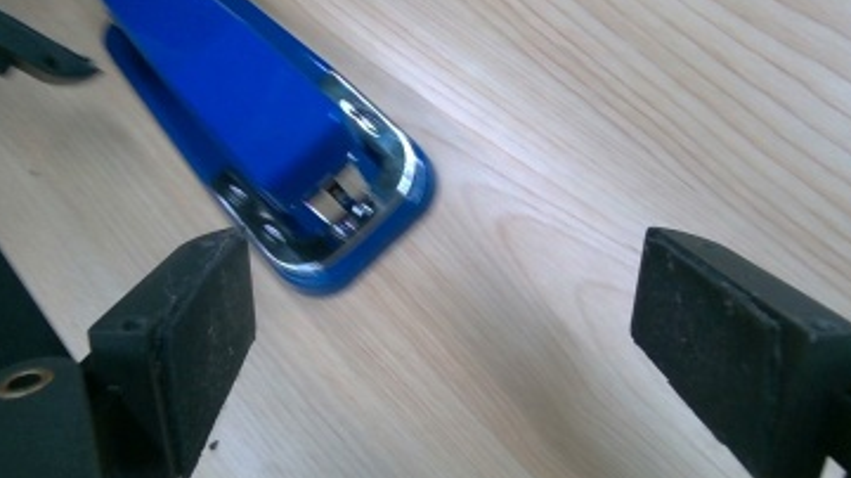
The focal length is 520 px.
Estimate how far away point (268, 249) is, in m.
0.156
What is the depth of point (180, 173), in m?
0.178
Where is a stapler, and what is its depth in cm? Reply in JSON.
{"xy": [183, 41], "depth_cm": 14.1}
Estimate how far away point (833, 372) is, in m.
0.062
